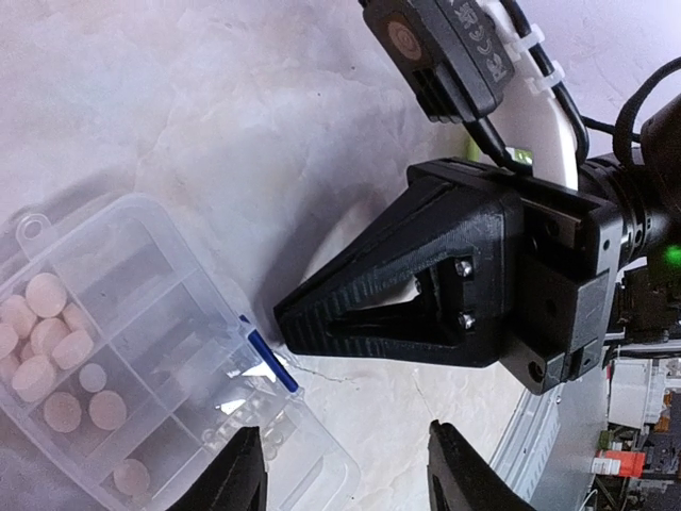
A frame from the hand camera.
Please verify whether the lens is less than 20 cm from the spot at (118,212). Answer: Yep.
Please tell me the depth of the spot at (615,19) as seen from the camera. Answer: 35.5 cm.
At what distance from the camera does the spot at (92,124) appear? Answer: 9.3 cm.
